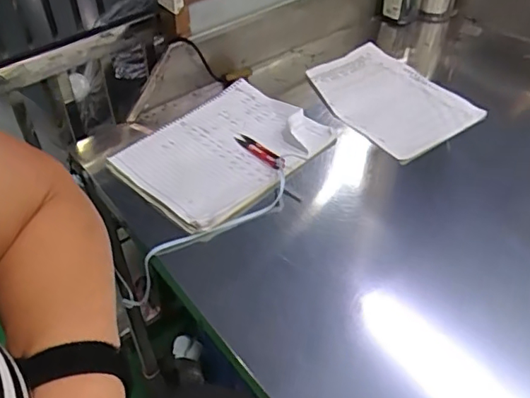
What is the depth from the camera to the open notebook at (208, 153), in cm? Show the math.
Edges: (107, 164), (336, 133)
Real span across the view ≈ 33.7 cm
Span in pixels = √((336 - 107)² + (164 - 133)²) = 231 px
Focal length ≈ 540 px
Depth = focal length · real span / span in pixels = 540 · 33.7 / 231 = 78.8 cm
